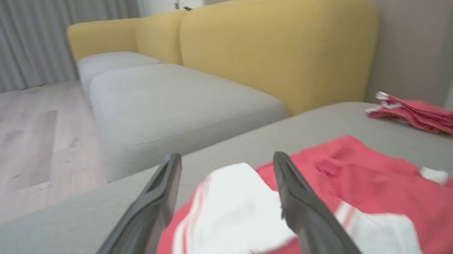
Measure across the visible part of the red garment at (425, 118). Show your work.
True size ≈ 4.9 cm
Edge pixels: (423, 129), (429, 104)
Apparent size = √((429 - 423)² + (129 - 104)²) = 26 px
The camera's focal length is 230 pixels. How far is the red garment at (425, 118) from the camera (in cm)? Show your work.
Distance from the camera = focal length · true size / apparent size = 230 · 4.9 / 26 = 43.3 cm
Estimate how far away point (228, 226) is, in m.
0.218
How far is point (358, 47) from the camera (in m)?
0.730
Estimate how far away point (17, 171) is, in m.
1.092
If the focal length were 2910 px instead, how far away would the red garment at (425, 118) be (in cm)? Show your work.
Distance from the camera = focal length · true size / apparent size = 2910 · 4.9 / 26 = 548.4 cm
